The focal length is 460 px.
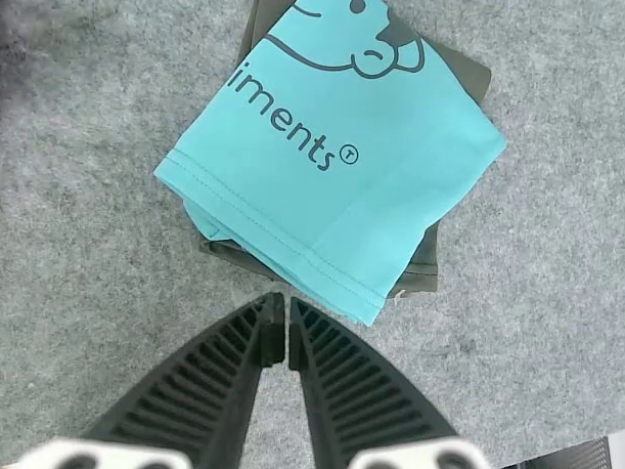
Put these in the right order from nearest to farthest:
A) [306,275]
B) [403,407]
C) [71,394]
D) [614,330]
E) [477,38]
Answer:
[403,407] < [306,275] < [71,394] < [477,38] < [614,330]

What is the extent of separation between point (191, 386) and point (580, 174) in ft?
1.166

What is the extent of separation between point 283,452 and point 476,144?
23.4cm

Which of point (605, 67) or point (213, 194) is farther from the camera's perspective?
point (605, 67)

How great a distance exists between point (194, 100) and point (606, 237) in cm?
32.5

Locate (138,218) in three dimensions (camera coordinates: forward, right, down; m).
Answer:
(0.275, -0.103, -0.009)

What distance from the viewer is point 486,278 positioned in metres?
0.340

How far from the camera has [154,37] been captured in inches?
10.67

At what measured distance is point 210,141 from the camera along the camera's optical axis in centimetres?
24.5

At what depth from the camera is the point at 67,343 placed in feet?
0.882

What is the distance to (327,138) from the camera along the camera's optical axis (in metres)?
0.265

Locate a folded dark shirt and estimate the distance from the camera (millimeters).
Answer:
(430, 268), 300 millimeters

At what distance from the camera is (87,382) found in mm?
272

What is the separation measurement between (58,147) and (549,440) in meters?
0.402

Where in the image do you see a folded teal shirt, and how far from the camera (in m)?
[340, 161], 0.266 m

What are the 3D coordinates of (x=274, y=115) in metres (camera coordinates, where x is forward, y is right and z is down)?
(0.255, -0.021, -0.066)

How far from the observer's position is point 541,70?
0.340m

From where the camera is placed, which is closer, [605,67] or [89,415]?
[89,415]

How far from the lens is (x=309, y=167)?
259 millimetres
